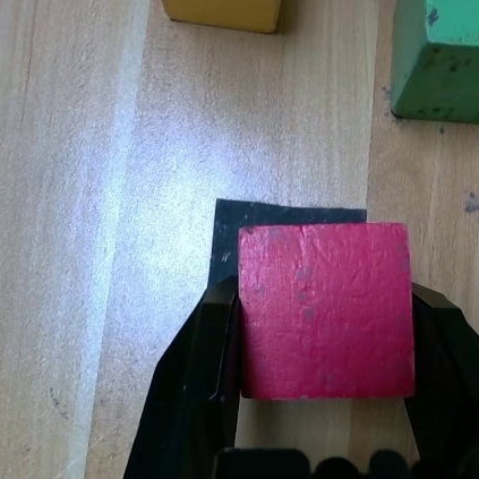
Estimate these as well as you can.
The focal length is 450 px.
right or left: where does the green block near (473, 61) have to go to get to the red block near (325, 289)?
Left

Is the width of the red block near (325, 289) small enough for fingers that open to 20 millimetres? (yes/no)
No

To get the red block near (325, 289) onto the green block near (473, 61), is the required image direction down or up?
Up

